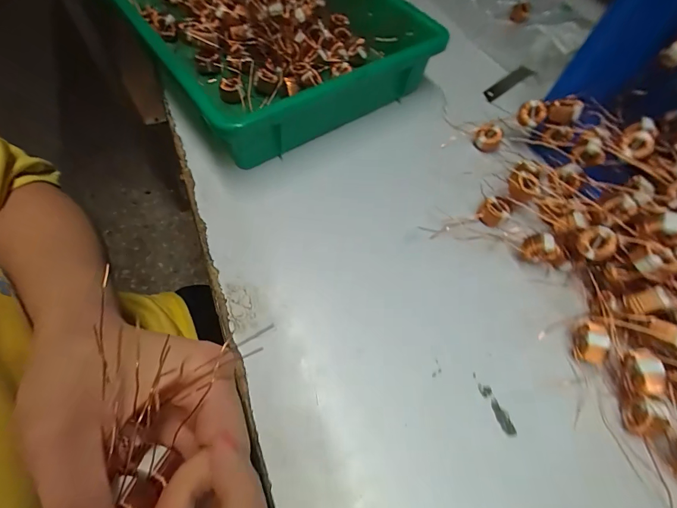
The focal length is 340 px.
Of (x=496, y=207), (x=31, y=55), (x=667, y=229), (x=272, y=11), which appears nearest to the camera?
(x=667, y=229)

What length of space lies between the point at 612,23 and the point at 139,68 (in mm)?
819

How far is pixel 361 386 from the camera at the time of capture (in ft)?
0.761

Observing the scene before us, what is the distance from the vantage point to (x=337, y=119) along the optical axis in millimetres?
323

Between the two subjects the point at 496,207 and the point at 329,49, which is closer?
the point at 496,207

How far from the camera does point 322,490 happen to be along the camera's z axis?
200mm

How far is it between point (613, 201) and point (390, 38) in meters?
0.250

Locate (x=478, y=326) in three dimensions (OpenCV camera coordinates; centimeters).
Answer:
(10.1, 5.3, 24.8)

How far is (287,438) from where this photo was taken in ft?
0.700

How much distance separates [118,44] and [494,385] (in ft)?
2.943

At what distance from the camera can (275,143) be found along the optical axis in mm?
290

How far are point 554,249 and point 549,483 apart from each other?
0.505ft

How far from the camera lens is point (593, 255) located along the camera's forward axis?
24.0cm

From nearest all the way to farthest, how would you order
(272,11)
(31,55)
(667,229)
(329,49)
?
(667,229), (272,11), (329,49), (31,55)

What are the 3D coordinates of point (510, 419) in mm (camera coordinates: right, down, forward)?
(111, 107, 223)

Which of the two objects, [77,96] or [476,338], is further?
[77,96]

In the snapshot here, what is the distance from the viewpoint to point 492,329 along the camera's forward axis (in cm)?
24.9

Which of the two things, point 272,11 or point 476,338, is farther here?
point 272,11

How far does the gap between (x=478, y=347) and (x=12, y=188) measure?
35.2 centimetres

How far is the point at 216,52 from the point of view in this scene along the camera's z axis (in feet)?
1.146

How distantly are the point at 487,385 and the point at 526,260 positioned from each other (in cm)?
10.4

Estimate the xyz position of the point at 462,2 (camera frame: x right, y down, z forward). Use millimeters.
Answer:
(176, -357, 487)

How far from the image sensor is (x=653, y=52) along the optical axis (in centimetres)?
28.4
